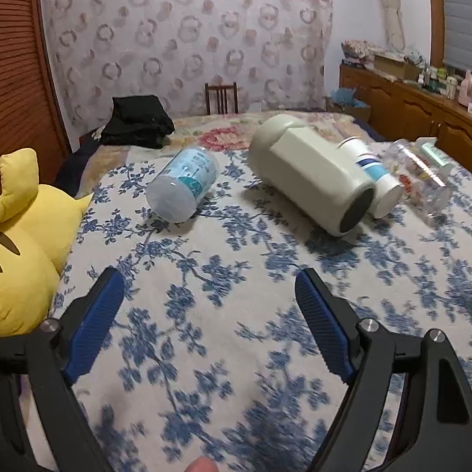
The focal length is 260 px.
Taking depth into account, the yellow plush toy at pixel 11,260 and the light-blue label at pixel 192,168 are 40.0 cm apart.
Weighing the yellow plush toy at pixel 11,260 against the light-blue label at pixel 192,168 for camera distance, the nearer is the light-blue label.
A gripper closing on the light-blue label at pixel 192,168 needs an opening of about 5.0 cm.
